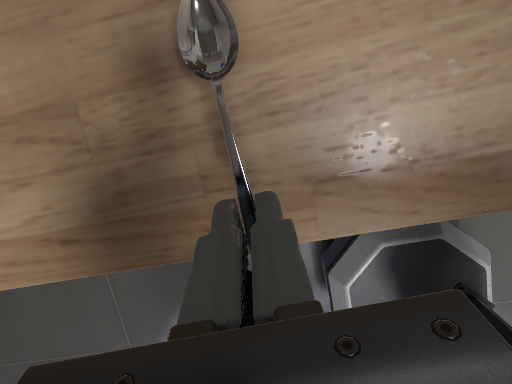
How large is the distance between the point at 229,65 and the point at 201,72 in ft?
0.046

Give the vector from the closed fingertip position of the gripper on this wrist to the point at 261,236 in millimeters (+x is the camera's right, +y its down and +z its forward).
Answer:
(5, 2, -41)

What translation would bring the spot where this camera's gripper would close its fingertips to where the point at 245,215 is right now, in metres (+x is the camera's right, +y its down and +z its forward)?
(-0.003, -0.002, 0.002)

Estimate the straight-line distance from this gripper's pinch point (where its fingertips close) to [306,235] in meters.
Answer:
0.070

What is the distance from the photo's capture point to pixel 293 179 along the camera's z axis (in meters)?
0.202

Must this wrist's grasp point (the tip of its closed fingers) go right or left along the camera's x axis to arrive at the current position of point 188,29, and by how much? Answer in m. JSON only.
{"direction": "left", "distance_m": 0.030}

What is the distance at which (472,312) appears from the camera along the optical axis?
5.7 cm

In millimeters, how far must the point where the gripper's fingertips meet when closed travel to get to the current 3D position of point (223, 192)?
59

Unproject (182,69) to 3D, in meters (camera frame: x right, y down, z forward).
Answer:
(-0.046, -0.077, 0.191)

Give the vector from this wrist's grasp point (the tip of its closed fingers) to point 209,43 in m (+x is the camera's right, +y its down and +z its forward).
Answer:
(-0.021, -0.088, -0.001)

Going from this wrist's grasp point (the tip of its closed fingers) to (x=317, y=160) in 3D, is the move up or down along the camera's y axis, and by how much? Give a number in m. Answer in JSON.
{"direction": "up", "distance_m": 0.034}

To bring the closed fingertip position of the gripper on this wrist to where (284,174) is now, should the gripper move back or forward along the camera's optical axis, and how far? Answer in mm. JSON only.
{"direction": "forward", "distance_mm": 49}

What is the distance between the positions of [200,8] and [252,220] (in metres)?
0.107

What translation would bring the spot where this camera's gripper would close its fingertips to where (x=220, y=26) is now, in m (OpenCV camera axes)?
(-0.015, -0.095, -0.003)

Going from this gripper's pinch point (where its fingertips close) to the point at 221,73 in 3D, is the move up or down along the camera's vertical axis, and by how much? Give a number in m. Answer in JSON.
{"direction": "up", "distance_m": 0.071}

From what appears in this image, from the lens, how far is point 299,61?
0.185m

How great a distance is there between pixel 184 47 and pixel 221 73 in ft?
0.072

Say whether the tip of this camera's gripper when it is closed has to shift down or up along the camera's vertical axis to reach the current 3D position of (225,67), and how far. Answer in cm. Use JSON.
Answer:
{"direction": "up", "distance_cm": 7.4}

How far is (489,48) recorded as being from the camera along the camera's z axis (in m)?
0.177

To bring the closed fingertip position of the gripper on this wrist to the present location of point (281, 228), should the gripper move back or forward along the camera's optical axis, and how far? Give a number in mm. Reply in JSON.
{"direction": "back", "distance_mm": 40}
